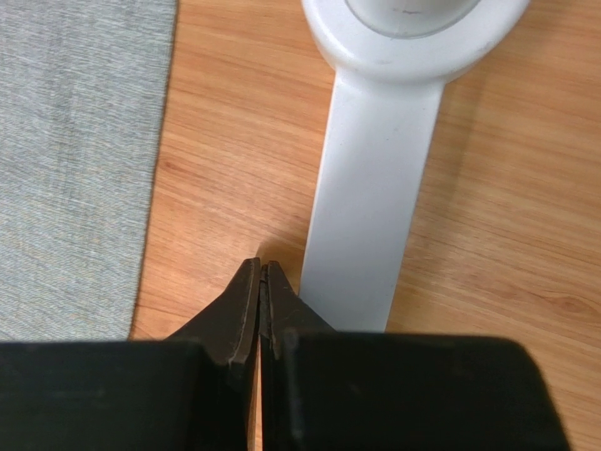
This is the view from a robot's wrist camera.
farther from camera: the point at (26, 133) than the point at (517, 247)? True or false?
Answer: true
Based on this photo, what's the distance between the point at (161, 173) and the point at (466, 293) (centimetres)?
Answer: ~11.8 cm
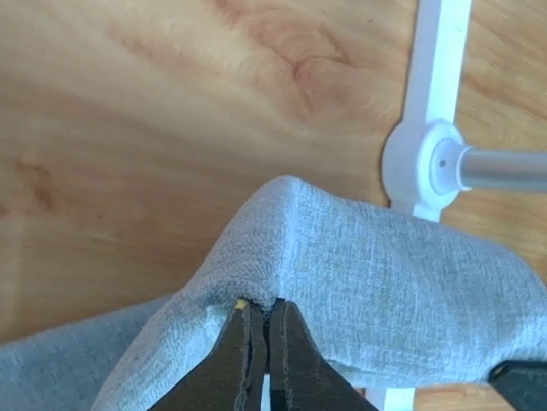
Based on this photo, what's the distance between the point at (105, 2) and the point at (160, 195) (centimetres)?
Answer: ~9.3 cm
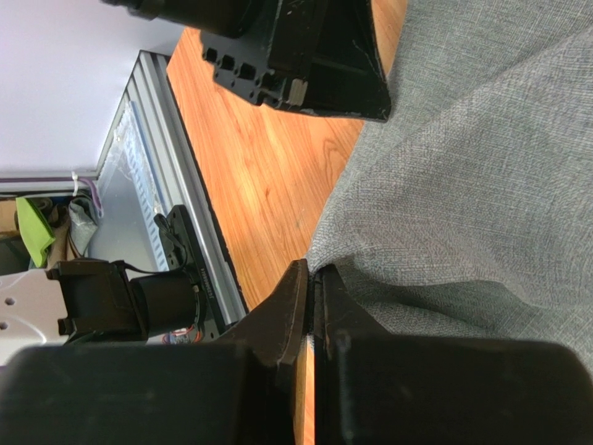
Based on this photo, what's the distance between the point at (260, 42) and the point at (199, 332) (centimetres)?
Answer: ~34.5 cm
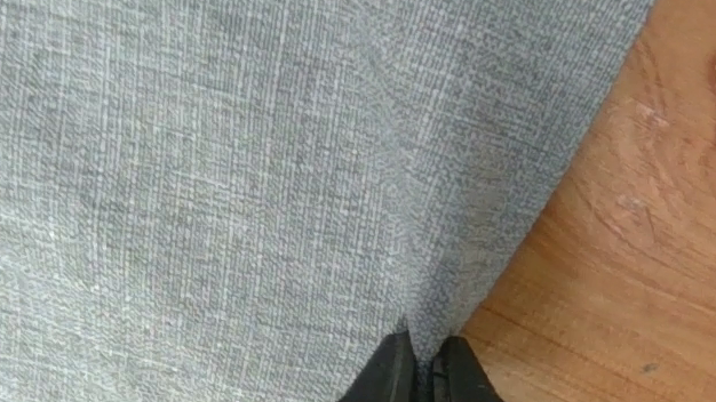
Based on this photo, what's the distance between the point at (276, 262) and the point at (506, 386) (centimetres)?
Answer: ~5.4 cm
